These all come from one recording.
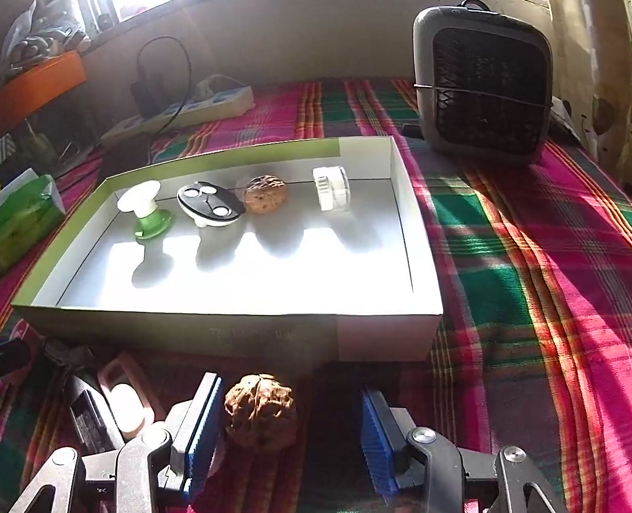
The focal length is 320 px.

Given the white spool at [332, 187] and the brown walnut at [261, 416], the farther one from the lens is the white spool.
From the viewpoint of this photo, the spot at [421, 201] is 210 mm away.
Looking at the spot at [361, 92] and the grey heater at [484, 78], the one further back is the spot at [361, 92].
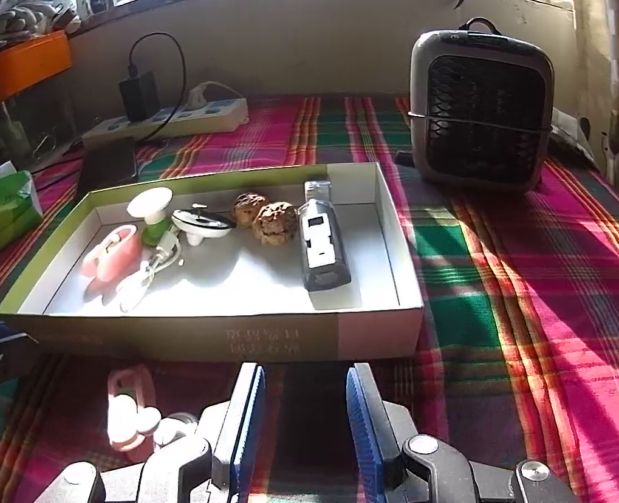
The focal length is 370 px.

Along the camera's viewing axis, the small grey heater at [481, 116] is 258 mm out.
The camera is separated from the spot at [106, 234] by 288 mm.
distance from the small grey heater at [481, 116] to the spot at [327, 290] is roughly 183 mm
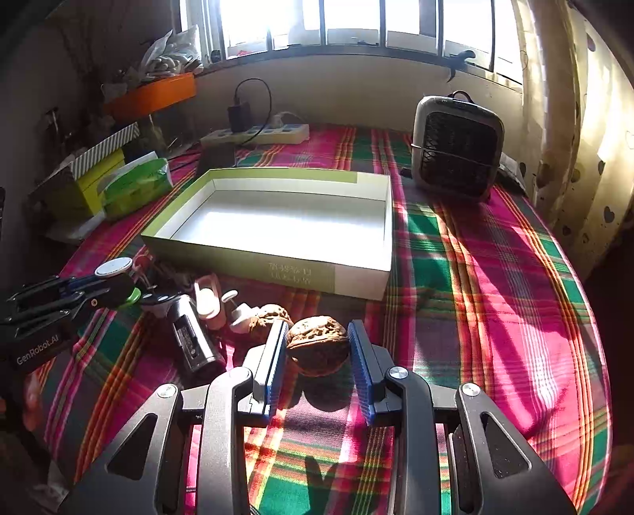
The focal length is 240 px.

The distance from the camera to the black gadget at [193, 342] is 145 mm.
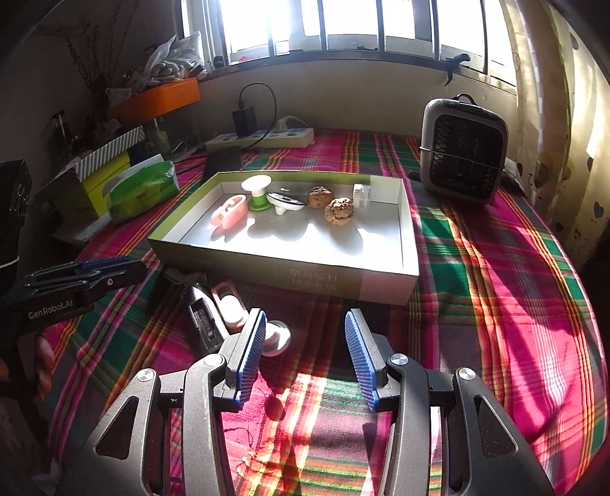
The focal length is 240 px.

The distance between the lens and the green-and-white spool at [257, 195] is 270 mm.
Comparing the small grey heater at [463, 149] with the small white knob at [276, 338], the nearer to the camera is the small white knob.
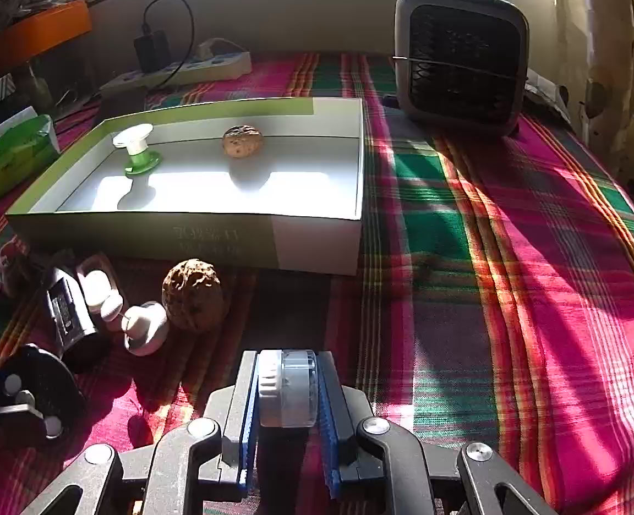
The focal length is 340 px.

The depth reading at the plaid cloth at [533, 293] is 155 mm.
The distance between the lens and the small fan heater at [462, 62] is 231 mm.
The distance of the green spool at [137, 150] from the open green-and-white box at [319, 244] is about 186 mm.
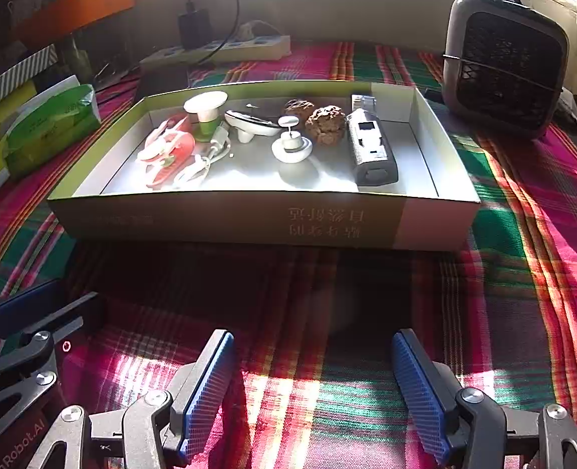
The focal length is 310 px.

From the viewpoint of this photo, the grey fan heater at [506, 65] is 191 mm away.
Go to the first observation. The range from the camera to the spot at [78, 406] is 101 mm.
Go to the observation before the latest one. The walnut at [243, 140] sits 229 mm from the camera.
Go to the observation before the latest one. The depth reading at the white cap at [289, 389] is 101 mm.
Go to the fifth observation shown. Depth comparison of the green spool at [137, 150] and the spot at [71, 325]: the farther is the green spool at [137, 150].
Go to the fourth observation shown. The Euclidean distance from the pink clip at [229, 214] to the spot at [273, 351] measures 167 mm.
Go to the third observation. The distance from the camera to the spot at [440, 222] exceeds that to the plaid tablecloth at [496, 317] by 89 mm.
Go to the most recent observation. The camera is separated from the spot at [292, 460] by 90 mm.
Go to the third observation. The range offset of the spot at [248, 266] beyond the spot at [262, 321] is 49 mm.
